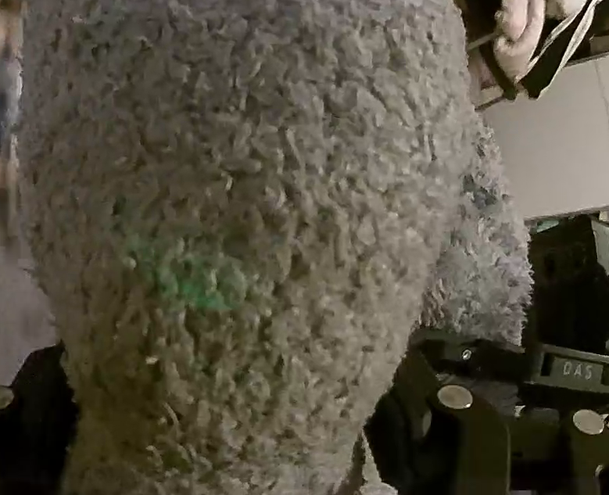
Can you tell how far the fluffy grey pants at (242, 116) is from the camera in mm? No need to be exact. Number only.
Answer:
61
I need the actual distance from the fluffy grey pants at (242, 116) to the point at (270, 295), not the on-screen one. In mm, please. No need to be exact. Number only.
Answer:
24
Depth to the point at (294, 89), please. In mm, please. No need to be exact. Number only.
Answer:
61
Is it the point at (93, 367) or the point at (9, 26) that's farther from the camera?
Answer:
point at (9, 26)
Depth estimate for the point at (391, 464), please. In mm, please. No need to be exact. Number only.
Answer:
82
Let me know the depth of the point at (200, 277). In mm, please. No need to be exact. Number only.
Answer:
63
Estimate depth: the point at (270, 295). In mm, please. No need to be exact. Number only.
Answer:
64
